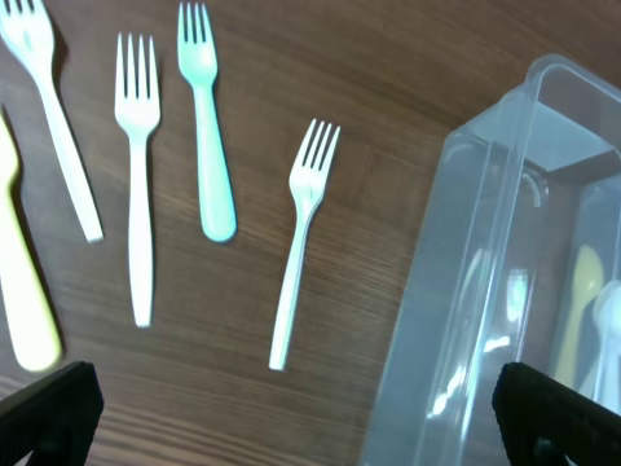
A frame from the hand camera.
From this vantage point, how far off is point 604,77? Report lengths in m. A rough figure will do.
0.43 metres

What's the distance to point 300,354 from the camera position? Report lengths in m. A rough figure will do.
0.28 metres

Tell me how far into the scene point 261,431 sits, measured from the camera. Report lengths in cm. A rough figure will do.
27 centimetres

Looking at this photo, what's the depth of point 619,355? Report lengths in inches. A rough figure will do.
14 inches

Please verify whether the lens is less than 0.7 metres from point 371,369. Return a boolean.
true

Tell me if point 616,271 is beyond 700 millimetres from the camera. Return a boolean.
false

